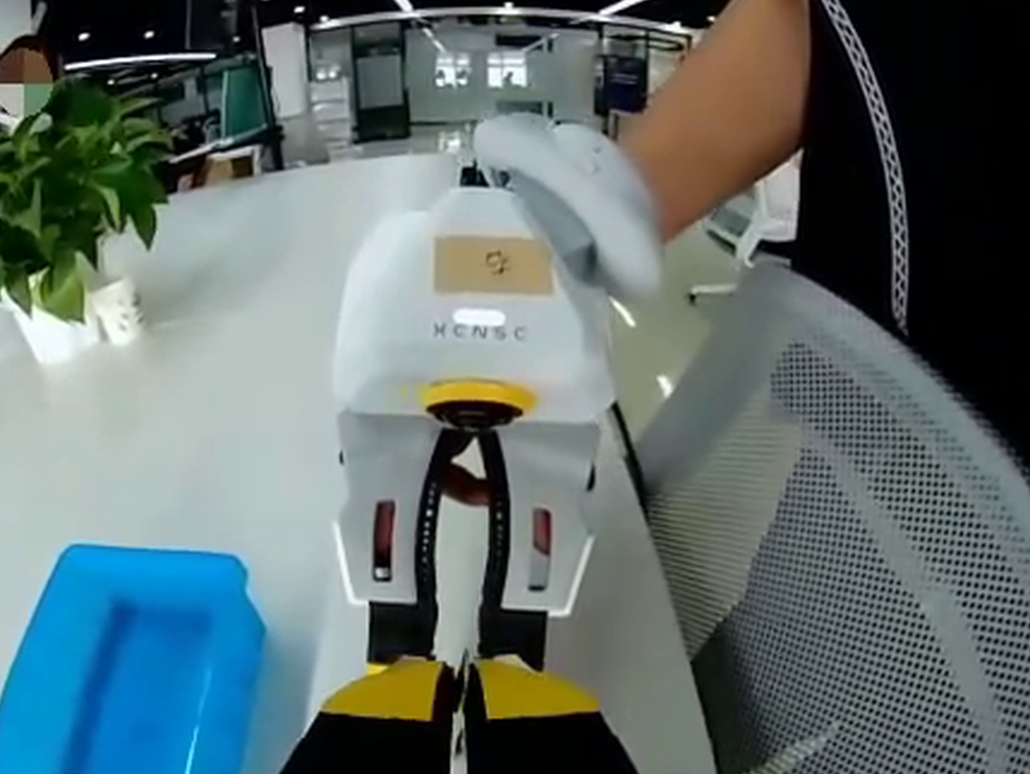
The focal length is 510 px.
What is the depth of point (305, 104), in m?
4.87
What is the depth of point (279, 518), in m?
0.30
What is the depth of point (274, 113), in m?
1.42
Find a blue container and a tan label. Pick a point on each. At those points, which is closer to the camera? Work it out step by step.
Blue container: pixel (123, 712), depth ≈ 19.1 cm
Tan label: pixel (501, 264), depth ≈ 10.0 cm
Depths: 10.0 < 19.1
Closer to the camera: tan label
